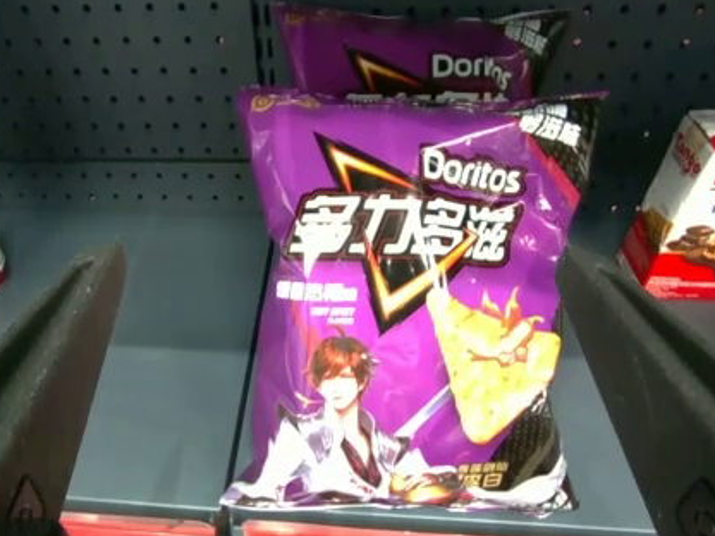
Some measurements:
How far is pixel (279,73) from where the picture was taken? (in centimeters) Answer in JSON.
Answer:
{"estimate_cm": 44.4}
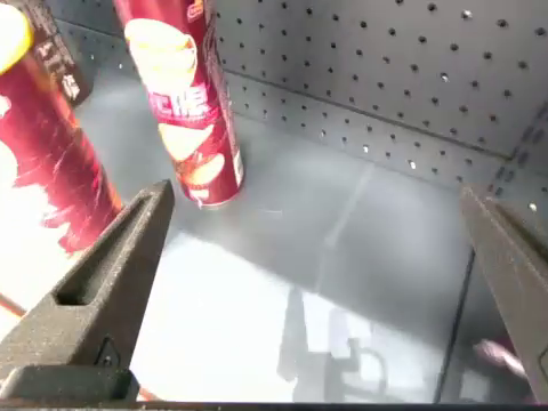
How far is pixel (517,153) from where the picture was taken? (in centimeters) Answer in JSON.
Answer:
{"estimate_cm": 31.0}
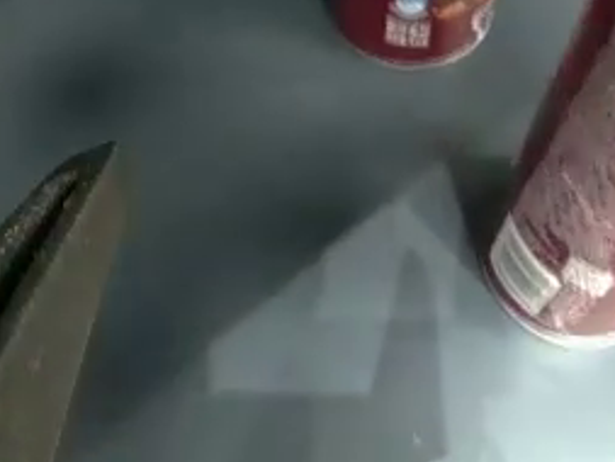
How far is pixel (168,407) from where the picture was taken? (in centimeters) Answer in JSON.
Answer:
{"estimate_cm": 25.9}
